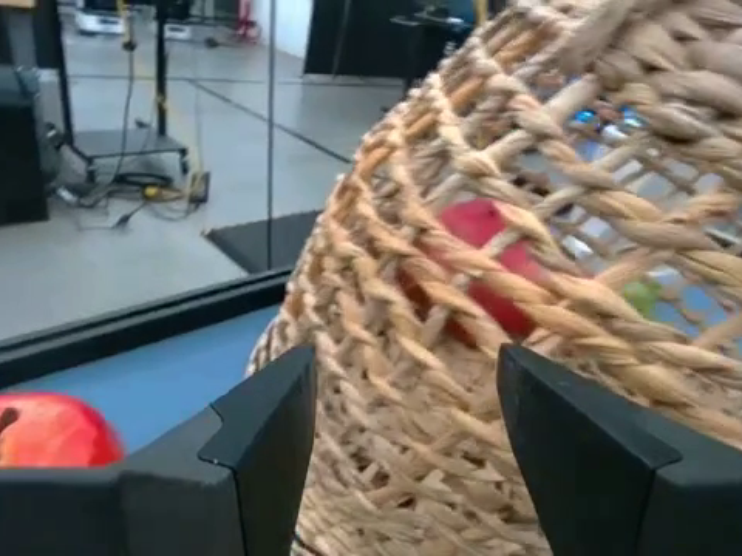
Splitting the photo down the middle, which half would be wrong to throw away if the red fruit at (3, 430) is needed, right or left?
Left
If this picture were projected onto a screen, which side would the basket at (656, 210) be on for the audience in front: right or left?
Right
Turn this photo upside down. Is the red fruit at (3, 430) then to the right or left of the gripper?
Right
